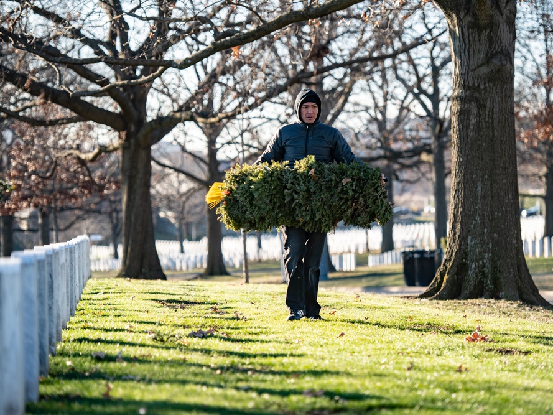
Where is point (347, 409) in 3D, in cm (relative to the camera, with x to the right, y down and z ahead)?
(42, 120, 427)

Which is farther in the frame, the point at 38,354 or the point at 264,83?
the point at 264,83

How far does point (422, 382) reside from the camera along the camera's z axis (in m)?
5.04

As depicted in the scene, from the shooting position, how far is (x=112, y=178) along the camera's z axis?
105 ft

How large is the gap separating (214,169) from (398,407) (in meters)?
26.5

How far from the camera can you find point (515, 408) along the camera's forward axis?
4.52 m

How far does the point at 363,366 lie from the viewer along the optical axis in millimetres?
5398

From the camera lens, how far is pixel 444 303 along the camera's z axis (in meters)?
11.1

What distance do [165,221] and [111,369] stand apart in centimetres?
7274

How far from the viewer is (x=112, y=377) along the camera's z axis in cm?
493

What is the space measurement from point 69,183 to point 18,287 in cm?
2791

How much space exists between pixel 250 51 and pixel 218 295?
9253 mm

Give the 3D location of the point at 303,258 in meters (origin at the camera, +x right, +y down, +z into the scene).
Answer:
(0.29, 0.56, 7.86)

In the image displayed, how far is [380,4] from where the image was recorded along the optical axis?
15.3 meters

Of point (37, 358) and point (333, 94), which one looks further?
point (333, 94)

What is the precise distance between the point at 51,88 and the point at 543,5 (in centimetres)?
1132

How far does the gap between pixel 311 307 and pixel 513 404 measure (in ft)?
11.7

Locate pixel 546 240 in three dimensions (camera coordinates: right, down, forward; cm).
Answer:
(1070, 131, 2841)

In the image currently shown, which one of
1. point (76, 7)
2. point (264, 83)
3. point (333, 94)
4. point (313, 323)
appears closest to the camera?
point (313, 323)

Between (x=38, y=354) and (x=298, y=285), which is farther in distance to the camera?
(x=298, y=285)

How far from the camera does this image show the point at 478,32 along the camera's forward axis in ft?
37.2

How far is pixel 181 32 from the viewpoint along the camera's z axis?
1647 centimetres

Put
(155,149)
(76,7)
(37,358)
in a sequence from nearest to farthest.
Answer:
(37,358)
(76,7)
(155,149)
